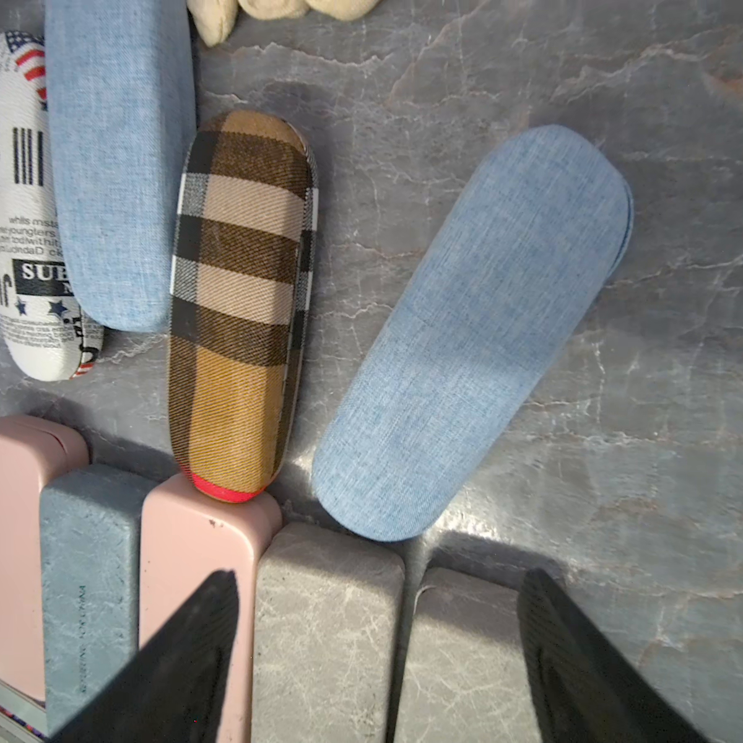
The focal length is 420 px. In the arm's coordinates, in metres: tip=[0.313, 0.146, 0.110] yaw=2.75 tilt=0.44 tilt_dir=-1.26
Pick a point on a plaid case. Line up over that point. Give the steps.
Plaid case: at (248, 181)
Where the gripper would land: (426, 477)
Offset right in the image ≈ -0.068 m
Offset up in the image ≈ 0.105 m
Image right, in the arm's axes = (cos(yaw), sin(yaw)) = (cos(2.75), sin(2.75)) = (-0.924, 0.382)
Image up, in the arm's axes = (-sin(yaw), cos(yaw)) = (-0.382, -0.924)
Move = offset right · image right + offset up · image up = -0.068 · (-0.924, 0.382) + 0.105 · (-0.382, -0.924) = (0.023, -0.123) m
New position = tip + move = (0.313, 0.146) + (0.023, -0.123) = (0.336, 0.023) m
Length of the move = √(0.023² + (-0.123)²) = 0.125 m
Lined up to begin with (within 0.02 m)? 0.125 ≥ 0.02, so no
